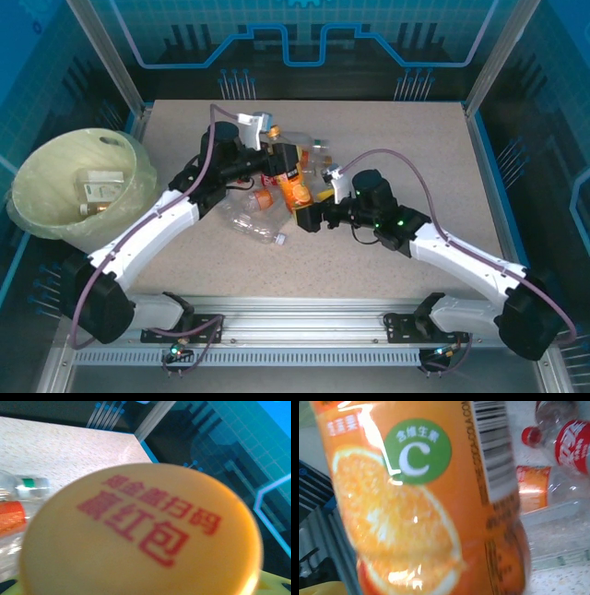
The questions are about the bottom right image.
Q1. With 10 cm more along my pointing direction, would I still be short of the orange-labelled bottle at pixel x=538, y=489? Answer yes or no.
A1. yes

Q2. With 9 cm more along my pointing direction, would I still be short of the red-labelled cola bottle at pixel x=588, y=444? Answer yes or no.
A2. yes

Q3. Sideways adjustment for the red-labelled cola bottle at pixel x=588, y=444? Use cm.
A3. right by 13.5 cm

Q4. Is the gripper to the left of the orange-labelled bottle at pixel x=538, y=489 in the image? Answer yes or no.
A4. yes

